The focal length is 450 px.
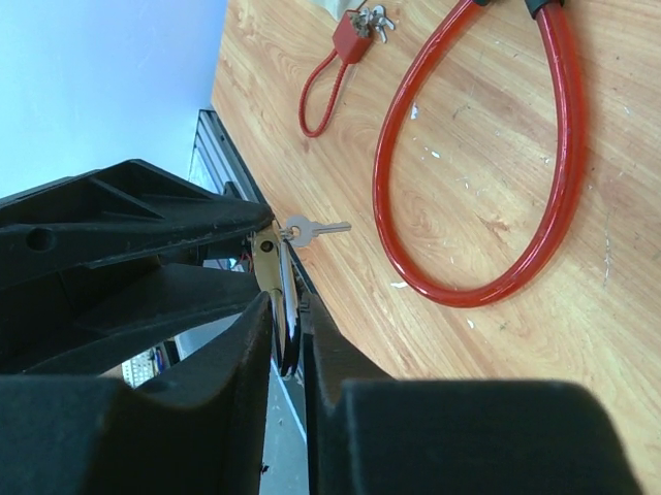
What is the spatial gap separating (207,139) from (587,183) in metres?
0.681

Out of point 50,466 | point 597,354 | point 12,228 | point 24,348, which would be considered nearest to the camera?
point 50,466

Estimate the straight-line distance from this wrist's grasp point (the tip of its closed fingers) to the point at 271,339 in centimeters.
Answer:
2.1

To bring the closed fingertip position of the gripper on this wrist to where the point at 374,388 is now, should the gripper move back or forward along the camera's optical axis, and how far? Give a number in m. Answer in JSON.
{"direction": "back", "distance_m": 0.114}

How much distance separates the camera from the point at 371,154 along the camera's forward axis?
400 mm

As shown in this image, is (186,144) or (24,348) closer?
(24,348)

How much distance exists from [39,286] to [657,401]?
0.942 ft

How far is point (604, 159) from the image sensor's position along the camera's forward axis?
0.777 feet

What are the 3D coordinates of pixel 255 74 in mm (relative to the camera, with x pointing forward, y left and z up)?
(605, 104, 238)

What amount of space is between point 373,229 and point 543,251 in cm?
16.9

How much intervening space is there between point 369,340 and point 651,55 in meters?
0.293

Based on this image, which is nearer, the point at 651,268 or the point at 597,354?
the point at 651,268

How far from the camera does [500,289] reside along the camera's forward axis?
0.933 feet

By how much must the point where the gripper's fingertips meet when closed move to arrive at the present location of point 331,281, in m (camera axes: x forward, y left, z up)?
(0.320, -0.014, -0.017)

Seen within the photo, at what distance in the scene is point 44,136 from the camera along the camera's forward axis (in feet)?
2.369

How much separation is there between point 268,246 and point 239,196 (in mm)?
524

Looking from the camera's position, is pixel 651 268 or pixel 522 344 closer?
pixel 651 268

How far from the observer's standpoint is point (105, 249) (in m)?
0.156

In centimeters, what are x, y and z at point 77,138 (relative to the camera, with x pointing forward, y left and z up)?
(74.9, 44.2, 19.1)

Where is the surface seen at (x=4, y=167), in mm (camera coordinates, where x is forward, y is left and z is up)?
(723, 557, 137)

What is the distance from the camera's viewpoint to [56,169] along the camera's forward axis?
2.521ft

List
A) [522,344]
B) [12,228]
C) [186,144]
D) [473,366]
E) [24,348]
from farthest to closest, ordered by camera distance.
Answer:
1. [186,144]
2. [473,366]
3. [522,344]
4. [24,348]
5. [12,228]

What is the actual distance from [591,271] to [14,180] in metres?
0.868

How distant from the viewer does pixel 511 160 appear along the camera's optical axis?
0.282m

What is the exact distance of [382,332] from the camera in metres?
0.401

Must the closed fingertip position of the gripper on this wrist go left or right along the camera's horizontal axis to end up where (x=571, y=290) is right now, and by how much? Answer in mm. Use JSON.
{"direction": "right", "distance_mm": 149}

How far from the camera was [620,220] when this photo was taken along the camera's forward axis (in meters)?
0.232
